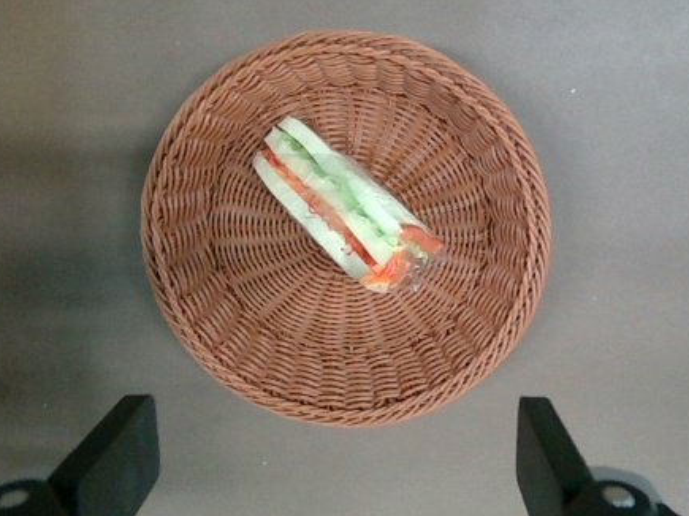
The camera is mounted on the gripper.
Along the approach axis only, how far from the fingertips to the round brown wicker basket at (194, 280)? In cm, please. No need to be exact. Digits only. 30
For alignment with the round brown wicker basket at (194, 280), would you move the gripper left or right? left
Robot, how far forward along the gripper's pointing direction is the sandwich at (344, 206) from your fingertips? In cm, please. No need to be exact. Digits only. 22
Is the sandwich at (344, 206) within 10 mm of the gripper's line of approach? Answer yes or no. no
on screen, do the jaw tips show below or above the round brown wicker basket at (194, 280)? below
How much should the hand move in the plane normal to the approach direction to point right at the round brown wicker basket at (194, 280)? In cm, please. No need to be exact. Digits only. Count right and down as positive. -13, 5
